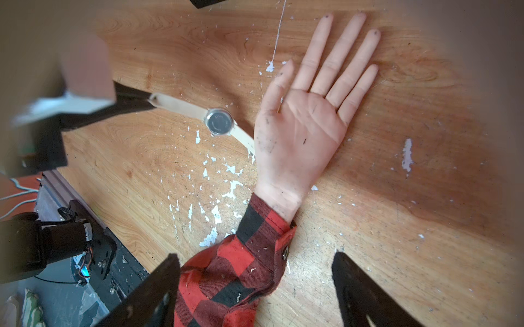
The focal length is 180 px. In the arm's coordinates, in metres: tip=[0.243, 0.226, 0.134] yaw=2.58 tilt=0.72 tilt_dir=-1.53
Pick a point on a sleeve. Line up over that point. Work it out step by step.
Sleeve: pixel (235, 271)
Going straight down, the gripper lands at: (305, 220)
Offset right in the picture ≈ -0.058 m
Offset up in the picture ≈ -0.041 m
Picture right, in the arm's axes = (cos(yaw), sin(yaw)) = (cos(2.58), sin(2.58)) = (-0.846, 0.533)
Picture up, in the arm's axes = (-sin(yaw), cos(yaw)) = (-0.533, -0.846)
Move = offset right × picture right + offset up × picture up = -0.058 × (-0.846, 0.533) + (-0.041) × (-0.533, -0.846) = (0.071, 0.004) m
New position = tip + move = (0.243, 0.226) + (0.071, 0.004) = (0.314, 0.230) m
Distance to move = √(0.071² + 0.004²) = 0.071 m
Lined up already (within 0.02 m)? 0.071 ≥ 0.02, so no
